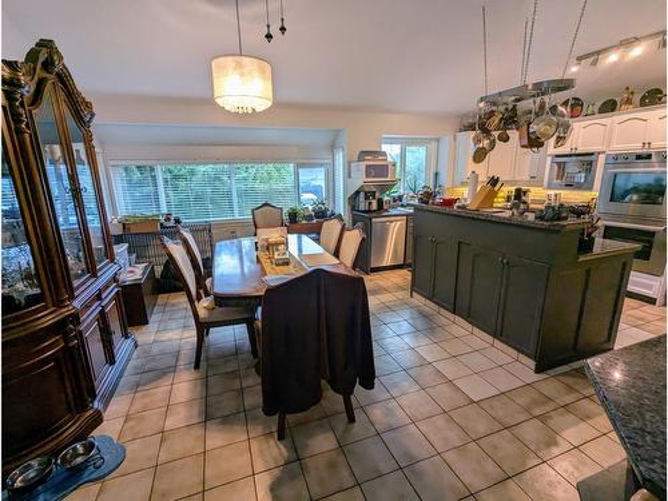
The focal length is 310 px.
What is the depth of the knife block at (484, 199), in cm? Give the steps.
Edge pixels: (486, 185), (478, 210)
Actual size ≈ 23.8 cm
Size in the image = sqrt((486 - 478)^2 + (210 - 185)^2) = 26 px
Distance from the camera = focal length * actual size / size in the image = 310 * 23.8 / 26 = 283.8 cm
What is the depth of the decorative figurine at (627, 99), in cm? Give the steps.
Edge pixels: (628, 86), (625, 110)
Actual size ≈ 27.4 cm
Size in the image = sqrt((628 - 625)^2 + (110 - 86)^2) = 24 px
Distance from the camera = focal length * actual size / size in the image = 310 * 27.4 / 24 = 353.9 cm
